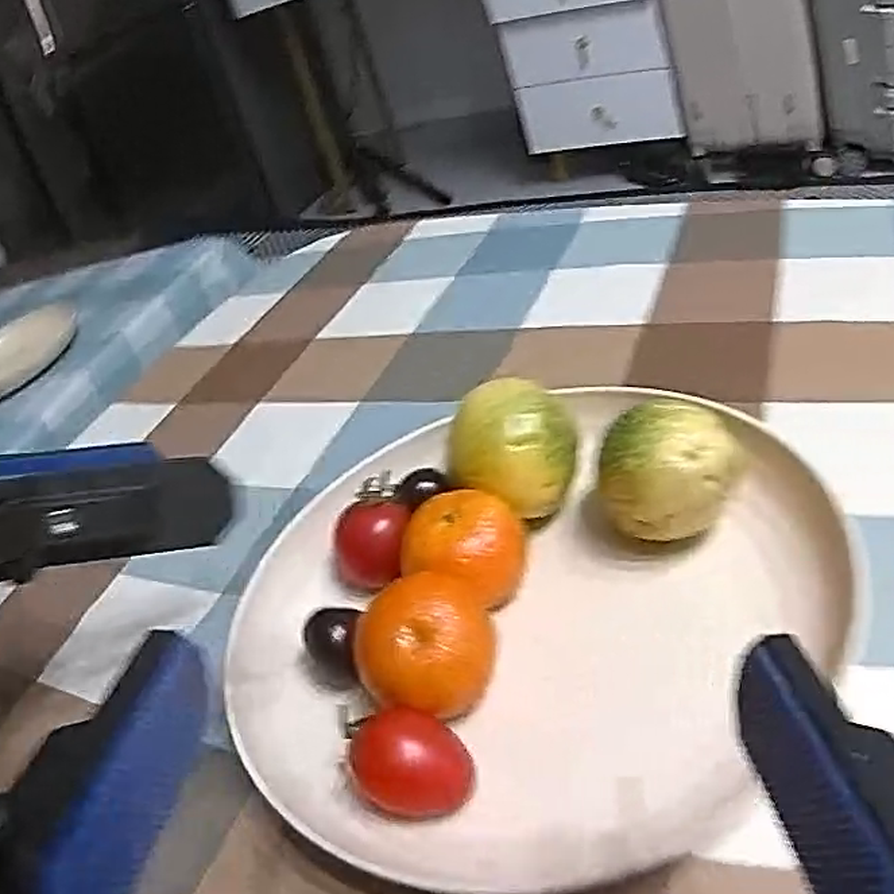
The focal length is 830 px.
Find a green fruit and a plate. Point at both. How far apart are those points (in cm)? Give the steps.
Green fruit: at (511, 437), depth ≈ 28.2 cm
Plate: at (24, 347), depth ≈ 87.4 cm
Difference in the image plane ≈ 55.1 cm
Depth difference = 87.4 - 28.2 = 59.2 cm
Straight-line distance = √(difference in the image plane² + depth difference²) = √(55.1² + 59.2²) = 80.9 cm
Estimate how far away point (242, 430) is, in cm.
42.7
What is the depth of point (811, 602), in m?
0.23
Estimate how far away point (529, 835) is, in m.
0.20
